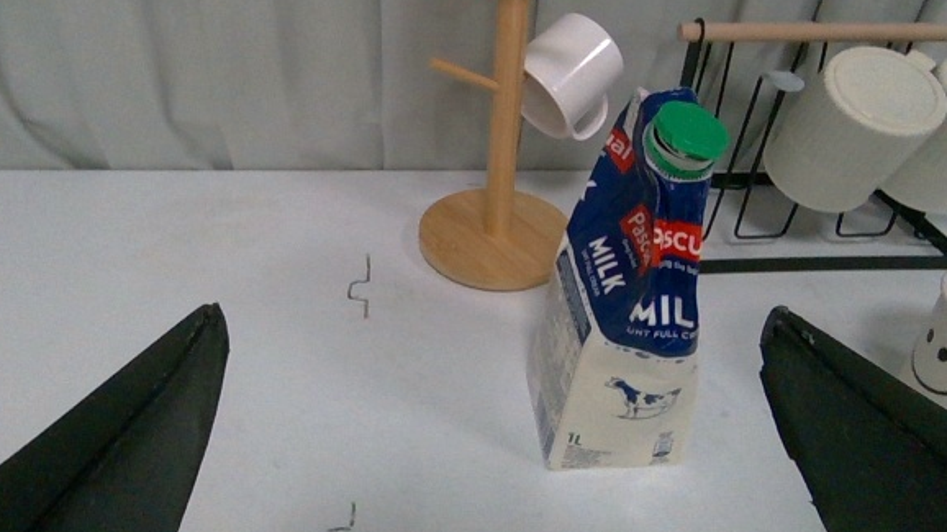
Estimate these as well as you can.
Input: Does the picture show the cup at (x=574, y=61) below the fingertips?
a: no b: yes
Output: a
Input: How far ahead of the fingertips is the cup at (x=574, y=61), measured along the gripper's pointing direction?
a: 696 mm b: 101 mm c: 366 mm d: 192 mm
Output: c
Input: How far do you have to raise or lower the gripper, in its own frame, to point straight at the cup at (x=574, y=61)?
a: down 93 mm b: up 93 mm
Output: a
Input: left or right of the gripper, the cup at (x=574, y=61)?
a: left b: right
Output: b
